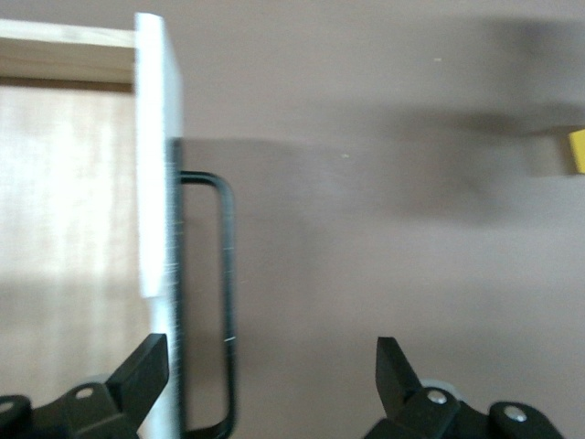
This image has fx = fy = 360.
In the left-right direction, the handle @ 228,265 is displaced from the claw by 57mm to the left.
In the gripper's forward direction, the gap from the tips to the handle @ 228,265 measures 196mm.
On the wrist cam picture, the handle @ 228,265 is away from where the fingers aim, vertically, by 2mm up.
